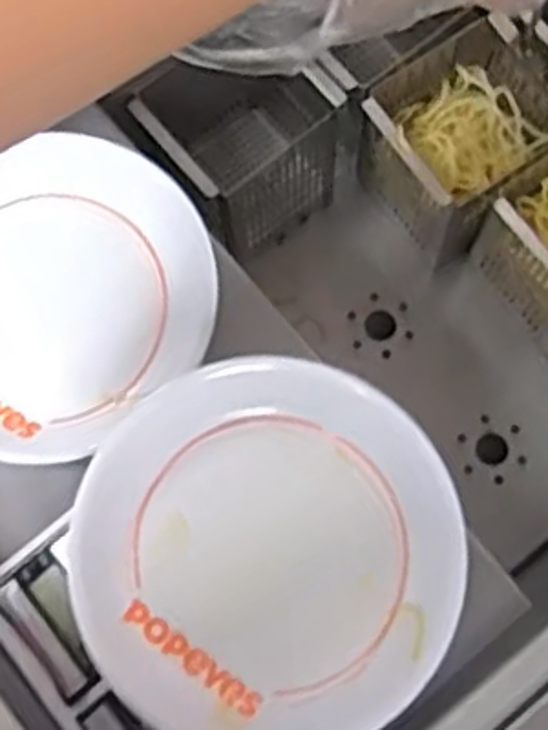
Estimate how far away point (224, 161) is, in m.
0.65
